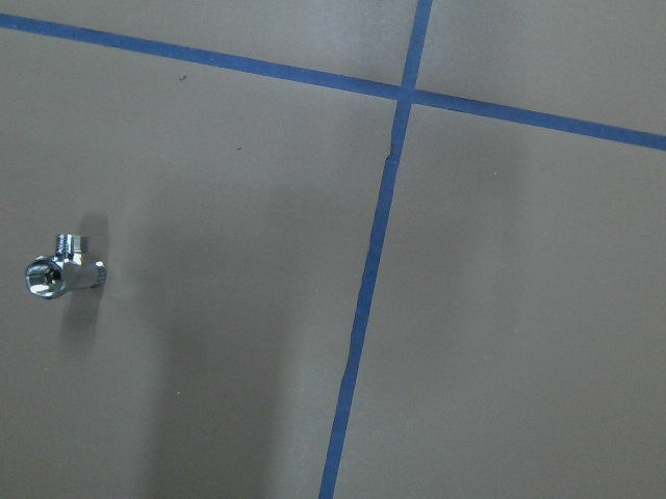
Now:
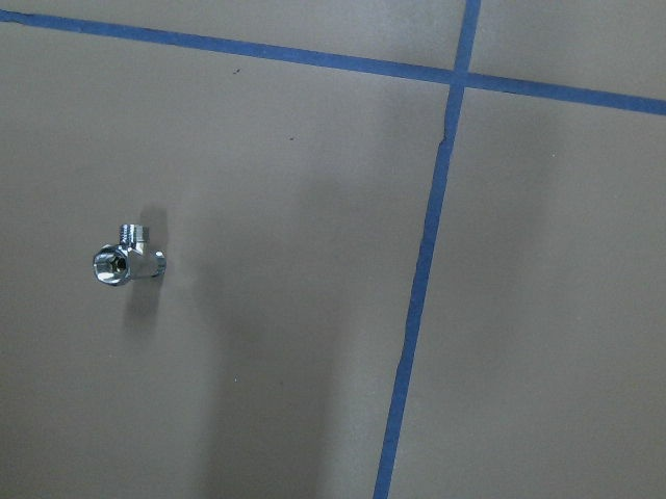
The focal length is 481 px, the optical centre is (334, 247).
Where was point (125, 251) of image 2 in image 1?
[60, 262]
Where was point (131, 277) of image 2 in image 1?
[67, 289]
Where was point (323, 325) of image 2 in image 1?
[268, 338]
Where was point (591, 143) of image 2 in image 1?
[530, 163]
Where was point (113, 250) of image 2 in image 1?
[48, 261]
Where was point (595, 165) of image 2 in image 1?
[534, 184]
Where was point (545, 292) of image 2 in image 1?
[485, 306]
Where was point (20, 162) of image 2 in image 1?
out of view
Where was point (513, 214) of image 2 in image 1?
[456, 229]
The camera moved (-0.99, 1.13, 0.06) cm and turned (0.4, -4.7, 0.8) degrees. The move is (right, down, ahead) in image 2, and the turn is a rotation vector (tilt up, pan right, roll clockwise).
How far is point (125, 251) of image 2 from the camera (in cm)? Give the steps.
Match in image 1: (60, 262)
Lens distortion: small
Corrected for the turn = (60, 262) rotated by (-0.4, 4.7, -0.8) degrees = (110, 268)
Parallax in y = 268 − 251 = 17 px
Pixels from centre = 268 − 247 = 21 px
Depth = (focal length × move down − pixels from centre × move ahead) ÷ parallax = (481 × 1.13 − 21 × 0.06) ÷ 17 = (543.53 − 1.26) ÷ 17 = 542.27 ÷ 17 = 31.9 cm
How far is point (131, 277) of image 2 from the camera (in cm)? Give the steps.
Match in image 1: (67, 289)
Lens distortion: small
Corrected for the turn = (67, 289) rotated by (-0.4, 4.7, -0.8) degrees = (117, 294)
Parallax in y = 294 − 277 = 17 px
Pixels from centre = 294 − 247 = 47 px
Depth = (focal length × move down − pixels from centre × move ahead) ÷ parallax = (481 × 1.13 − 47 × 0.06) ÷ 17 = (543.53 − 2.82) ÷ 17 = 540.71 ÷ 17 = 31.8 cm
